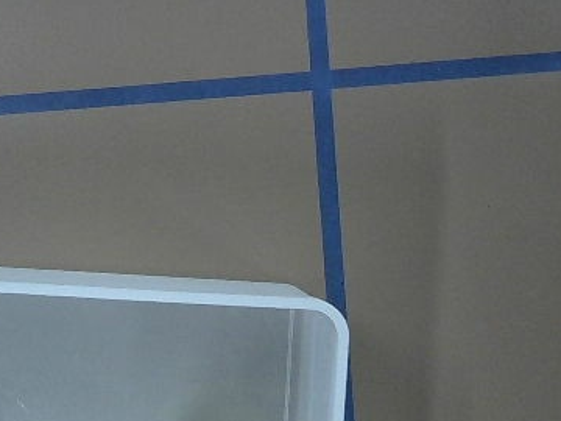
For this image, is the surface at (222, 365) less than 30 inches away from the camera? (yes/no) -> yes
Let me check the distance from the surface at (95, 251) to the surface at (324, 17). [inches] -> 6.7 inches
Checking: how far is the surface at (237, 184) from my camera right now (inches)? -> Looks like 14.8 inches.
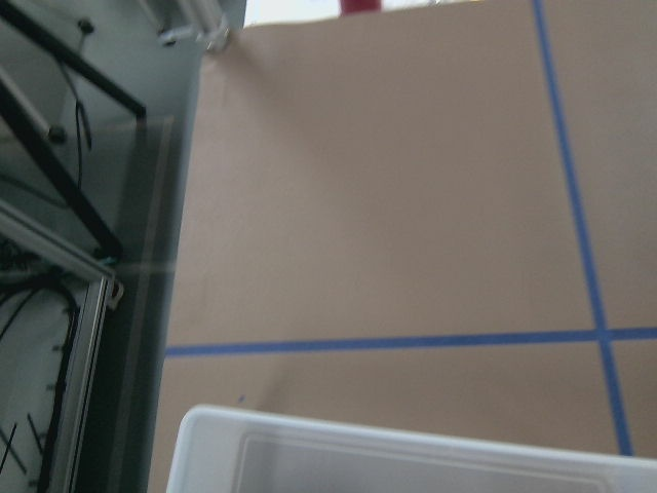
For this image, is the surface at (201, 247) less than 8 inches away from the camera? (yes/no) -> no
Let me check the distance from the surface at (416, 123) to the surface at (80, 348). [inches] -> 44.8 inches
Checking: how far is the surface at (337, 399) from my camera right now (inches)? -> Looks like 16.4 inches.
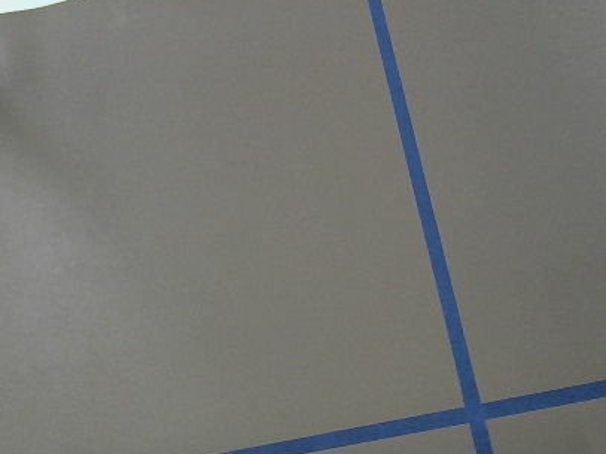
For this image, is the surface at (569, 319) less than 8 inches away from the camera? (yes/no) -> no
Let me check the distance from the surface at (125, 396) to the surface at (575, 170). [inches] -> 13.2 inches
Checking: how far is the surface at (125, 396) from my camera right now (inches)? -> Looks like 18.0 inches.
